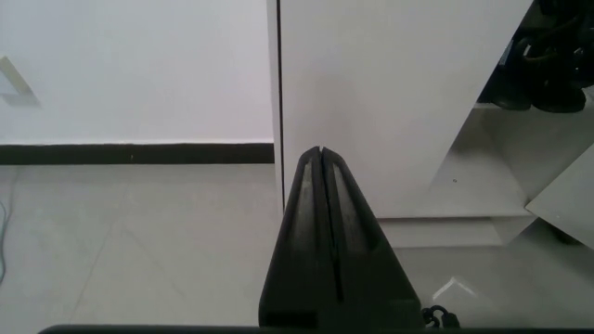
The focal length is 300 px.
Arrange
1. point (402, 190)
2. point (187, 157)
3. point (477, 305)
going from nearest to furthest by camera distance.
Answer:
point (402, 190), point (477, 305), point (187, 157)

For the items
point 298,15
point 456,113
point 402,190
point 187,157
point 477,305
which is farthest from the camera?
point 187,157

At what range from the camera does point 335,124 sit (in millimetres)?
335

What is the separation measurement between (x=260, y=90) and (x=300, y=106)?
27.0 cm

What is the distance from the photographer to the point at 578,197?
0.421 metres

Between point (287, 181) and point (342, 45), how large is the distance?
0.637ft

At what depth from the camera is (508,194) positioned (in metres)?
0.514

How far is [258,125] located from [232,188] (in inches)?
5.79

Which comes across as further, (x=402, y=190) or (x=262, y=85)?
(x=262, y=85)

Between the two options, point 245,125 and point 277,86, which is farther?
point 245,125

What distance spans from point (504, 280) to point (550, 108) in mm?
355

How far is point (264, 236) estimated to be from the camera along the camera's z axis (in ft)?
1.927

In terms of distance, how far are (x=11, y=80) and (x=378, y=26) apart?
2.052ft

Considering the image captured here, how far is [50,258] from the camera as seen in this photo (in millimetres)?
557

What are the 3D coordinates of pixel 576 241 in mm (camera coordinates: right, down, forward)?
(584, 146, 606)

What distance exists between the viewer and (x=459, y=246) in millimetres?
597

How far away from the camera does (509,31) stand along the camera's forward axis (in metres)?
0.260

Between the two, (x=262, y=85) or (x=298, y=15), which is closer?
(x=298, y=15)

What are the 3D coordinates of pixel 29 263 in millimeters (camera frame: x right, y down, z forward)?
(-495, 172, 552)

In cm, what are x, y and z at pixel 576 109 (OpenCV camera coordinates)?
(34.1, -7.5, 35.3)

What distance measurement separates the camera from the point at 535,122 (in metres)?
0.480

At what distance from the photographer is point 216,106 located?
58.4cm

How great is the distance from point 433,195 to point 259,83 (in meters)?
0.368
